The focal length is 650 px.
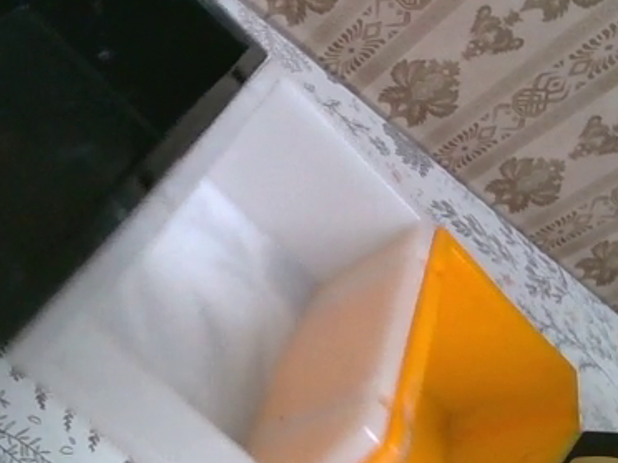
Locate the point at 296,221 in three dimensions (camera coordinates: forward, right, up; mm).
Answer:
(368, -8, 5)

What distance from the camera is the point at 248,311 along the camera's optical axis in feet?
1.101

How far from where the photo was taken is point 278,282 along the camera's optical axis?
0.361 meters

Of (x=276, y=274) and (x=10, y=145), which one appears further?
(x=276, y=274)

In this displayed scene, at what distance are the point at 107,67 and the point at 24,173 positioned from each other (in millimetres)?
86

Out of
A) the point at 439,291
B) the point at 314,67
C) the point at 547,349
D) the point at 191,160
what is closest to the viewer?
the point at 191,160

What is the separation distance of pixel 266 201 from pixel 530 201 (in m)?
0.364

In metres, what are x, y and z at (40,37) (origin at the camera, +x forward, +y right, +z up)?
(0.326, -0.140, 0.101)

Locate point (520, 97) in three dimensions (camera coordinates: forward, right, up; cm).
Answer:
(56.7, 17.4, 11.2)

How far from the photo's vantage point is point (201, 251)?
0.333 m

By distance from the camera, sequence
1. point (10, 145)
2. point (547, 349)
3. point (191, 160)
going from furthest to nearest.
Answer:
point (547, 349)
point (10, 145)
point (191, 160)

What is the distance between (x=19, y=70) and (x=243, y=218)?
0.142 m

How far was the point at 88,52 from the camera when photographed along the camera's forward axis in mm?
335

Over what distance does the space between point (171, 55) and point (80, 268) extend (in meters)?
0.161

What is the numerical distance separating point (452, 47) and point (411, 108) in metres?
0.065

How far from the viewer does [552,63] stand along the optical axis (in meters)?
0.544

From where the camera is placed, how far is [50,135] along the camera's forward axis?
30.0 centimetres

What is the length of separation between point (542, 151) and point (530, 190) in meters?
0.045

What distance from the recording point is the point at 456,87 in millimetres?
567

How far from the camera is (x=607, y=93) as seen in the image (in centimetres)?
55.7

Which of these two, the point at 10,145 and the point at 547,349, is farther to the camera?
the point at 547,349

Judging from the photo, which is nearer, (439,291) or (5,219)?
(5,219)

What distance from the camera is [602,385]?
0.576 m
